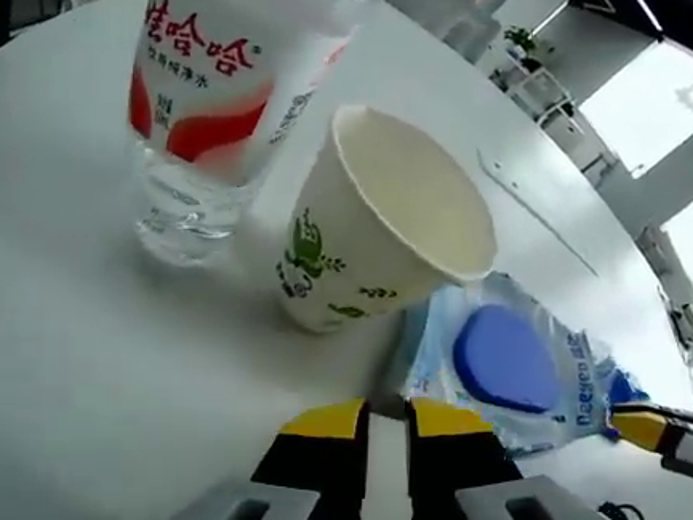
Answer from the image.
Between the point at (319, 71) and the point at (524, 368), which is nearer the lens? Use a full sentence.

Between the point at (524, 368) and the point at (319, 71), the one that comes first in depth is the point at (319, 71).

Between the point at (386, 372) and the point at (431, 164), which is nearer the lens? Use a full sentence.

Between the point at (431, 164) and the point at (386, 372), the one that comes first in depth is the point at (431, 164).

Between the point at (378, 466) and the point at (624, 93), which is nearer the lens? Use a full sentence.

Between the point at (624, 93) and the point at (378, 466), the one that comes first in depth is the point at (378, 466).

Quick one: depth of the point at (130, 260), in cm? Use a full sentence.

Relative to the camera, the point at (130, 260) sits at a depth of 12.2 cm.

